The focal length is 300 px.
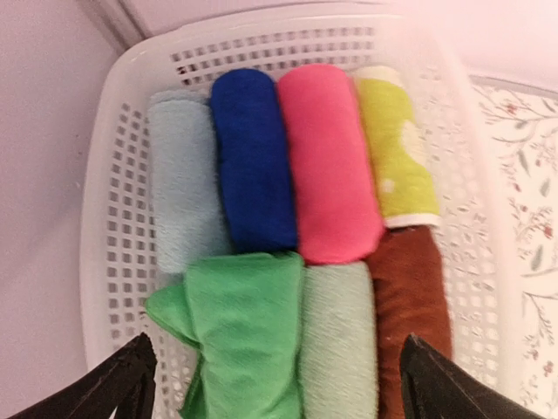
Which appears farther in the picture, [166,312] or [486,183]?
[166,312]

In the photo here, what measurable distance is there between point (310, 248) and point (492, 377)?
0.463ft

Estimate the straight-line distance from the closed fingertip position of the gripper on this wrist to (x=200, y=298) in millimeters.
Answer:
85

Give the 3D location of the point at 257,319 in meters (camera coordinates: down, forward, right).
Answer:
(0.066, 0.163, -0.011)

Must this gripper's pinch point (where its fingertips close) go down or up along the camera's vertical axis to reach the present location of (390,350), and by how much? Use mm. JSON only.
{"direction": "down", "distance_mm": 38}

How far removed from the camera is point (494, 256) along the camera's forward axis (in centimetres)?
13.7

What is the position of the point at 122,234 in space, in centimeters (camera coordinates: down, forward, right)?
(2.2, 20.0, -11.5)

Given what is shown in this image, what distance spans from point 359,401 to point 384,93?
0.707 ft

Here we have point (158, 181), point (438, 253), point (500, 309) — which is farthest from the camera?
point (158, 181)

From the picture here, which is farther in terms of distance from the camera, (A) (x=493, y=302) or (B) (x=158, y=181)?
(B) (x=158, y=181)

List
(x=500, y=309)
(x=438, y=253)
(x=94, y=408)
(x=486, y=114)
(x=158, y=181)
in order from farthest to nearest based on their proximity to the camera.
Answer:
1. (x=486, y=114)
2. (x=158, y=181)
3. (x=438, y=253)
4. (x=500, y=309)
5. (x=94, y=408)

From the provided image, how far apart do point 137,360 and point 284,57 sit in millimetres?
228

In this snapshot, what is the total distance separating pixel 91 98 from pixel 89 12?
0.275ft

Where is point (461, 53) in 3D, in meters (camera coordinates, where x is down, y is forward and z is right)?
(-0.170, 0.260, 0.208)

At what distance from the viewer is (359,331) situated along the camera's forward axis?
6.70 inches

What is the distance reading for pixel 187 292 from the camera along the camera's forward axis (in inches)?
6.86

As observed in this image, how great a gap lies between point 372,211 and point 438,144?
0.213ft

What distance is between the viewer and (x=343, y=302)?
6.88 inches

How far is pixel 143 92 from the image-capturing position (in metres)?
0.220

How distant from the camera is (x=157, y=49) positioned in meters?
0.210

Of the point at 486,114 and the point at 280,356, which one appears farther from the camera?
the point at 486,114

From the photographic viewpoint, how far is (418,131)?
0.641ft

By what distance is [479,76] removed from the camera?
0.275 m

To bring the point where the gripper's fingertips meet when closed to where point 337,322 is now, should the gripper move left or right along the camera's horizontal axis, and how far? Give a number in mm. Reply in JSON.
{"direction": "right", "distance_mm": 37}

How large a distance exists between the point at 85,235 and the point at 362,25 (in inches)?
9.99

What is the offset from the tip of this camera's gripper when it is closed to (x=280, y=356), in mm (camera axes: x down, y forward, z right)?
(39, 70, 2)

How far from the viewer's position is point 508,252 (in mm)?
132
